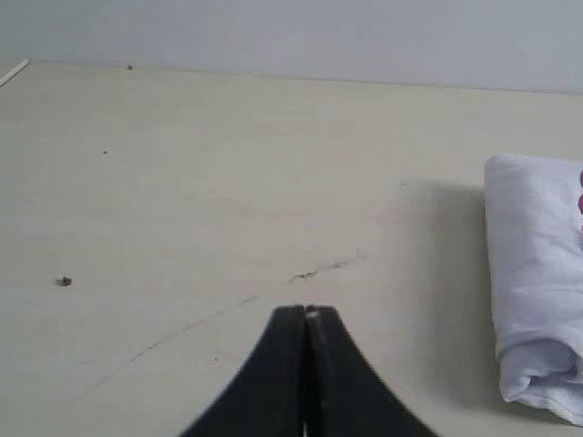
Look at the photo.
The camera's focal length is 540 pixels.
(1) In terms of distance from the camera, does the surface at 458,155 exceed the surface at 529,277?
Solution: yes
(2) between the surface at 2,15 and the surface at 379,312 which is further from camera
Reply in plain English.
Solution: The surface at 2,15.
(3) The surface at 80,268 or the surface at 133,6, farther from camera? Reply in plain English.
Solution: The surface at 133,6, I'd say.
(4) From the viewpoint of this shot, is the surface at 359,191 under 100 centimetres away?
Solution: yes
